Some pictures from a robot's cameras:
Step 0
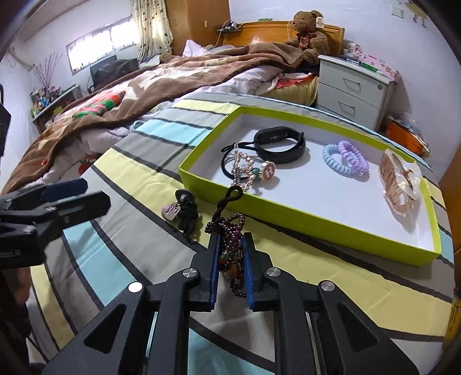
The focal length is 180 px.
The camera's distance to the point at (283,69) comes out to 753 millimeters.
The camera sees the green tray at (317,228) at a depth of 120 millimeters.
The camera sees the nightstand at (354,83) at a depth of 577 millimeters.
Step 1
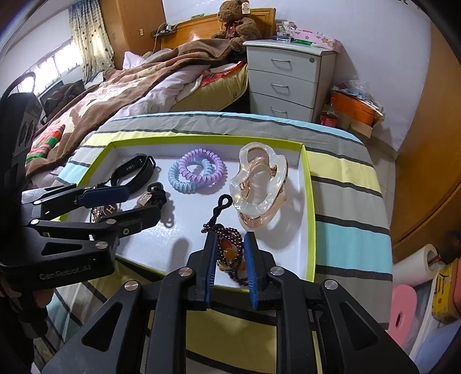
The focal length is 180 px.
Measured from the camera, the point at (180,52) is 853 millimeters away.
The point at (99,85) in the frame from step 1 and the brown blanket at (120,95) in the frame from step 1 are 1103 millimeters apart.
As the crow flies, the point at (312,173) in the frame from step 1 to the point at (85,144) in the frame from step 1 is 472 millimeters.
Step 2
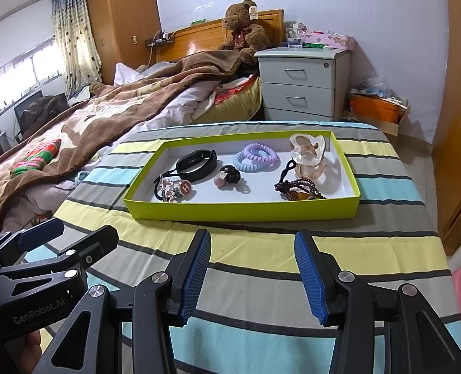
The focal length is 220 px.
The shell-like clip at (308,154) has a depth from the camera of 258 millimeters.
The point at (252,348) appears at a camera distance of 138 millimeters.
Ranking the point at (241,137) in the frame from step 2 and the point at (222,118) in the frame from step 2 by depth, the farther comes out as the point at (222,118) in the frame from step 2.
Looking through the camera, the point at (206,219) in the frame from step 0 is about 154 millimeters away.
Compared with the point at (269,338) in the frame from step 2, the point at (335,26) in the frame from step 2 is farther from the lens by 810 millimeters.
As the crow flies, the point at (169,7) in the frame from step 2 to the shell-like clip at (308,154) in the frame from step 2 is 2332 millimeters.
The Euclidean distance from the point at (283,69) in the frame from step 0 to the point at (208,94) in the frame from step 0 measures 671 millimeters.
